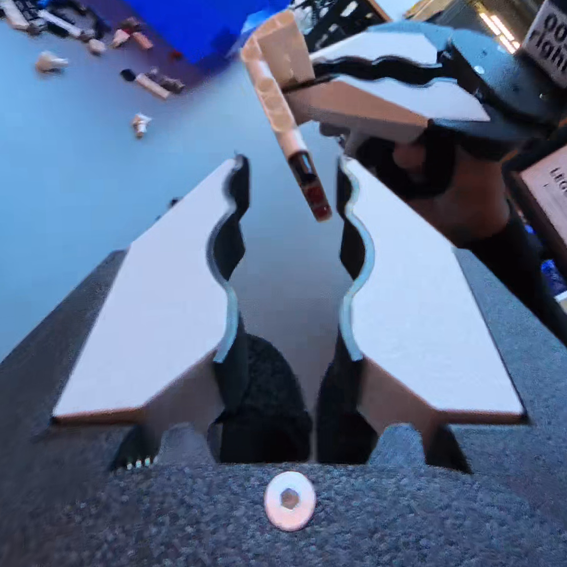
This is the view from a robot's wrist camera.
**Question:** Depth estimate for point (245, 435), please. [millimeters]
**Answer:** Close to 202mm.

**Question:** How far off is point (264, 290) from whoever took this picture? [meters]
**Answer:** The camera is 0.272m from point (264, 290).

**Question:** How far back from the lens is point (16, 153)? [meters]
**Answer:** It's about 0.195m away.

